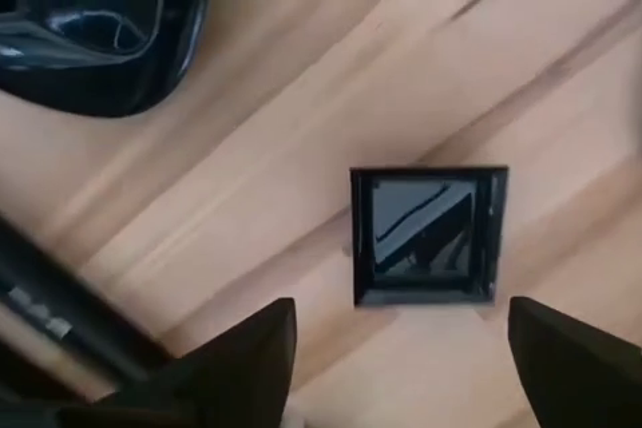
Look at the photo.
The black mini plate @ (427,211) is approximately 6.2 cm in width.
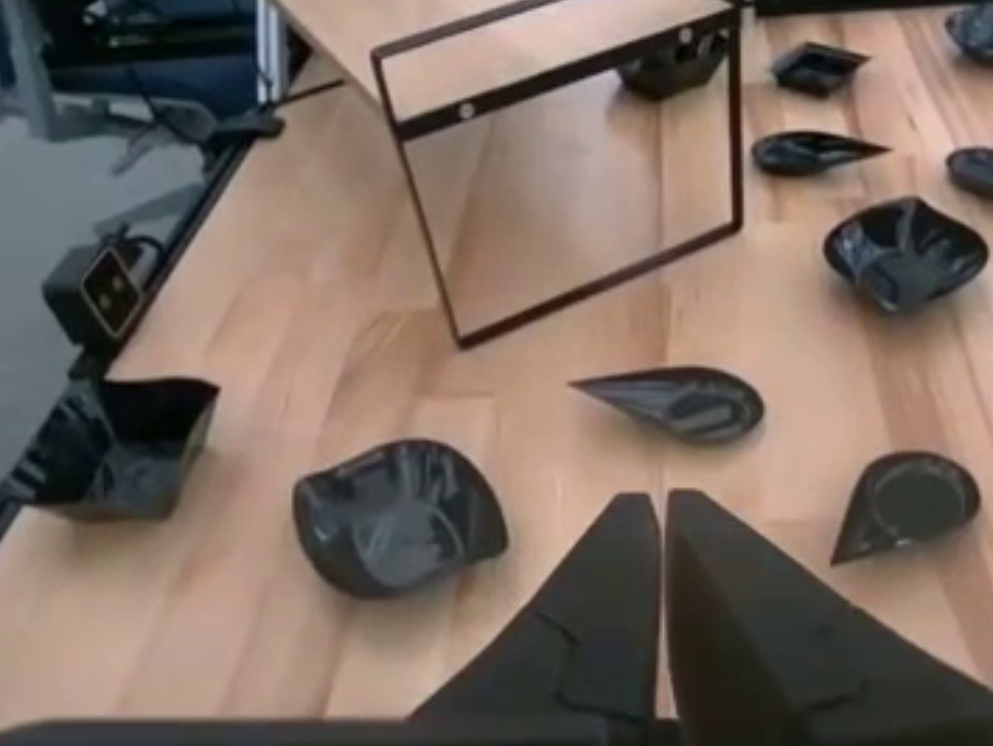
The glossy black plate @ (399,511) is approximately 8.4 cm in width.
